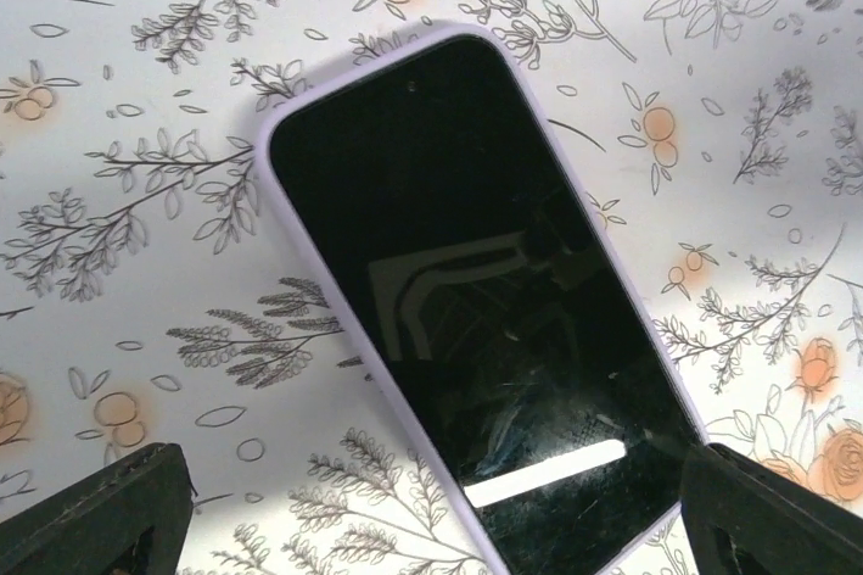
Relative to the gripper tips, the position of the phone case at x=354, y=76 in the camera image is higher.
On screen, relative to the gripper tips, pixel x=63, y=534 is lower.
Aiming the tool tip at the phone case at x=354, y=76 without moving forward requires 2cm left and 6cm up.
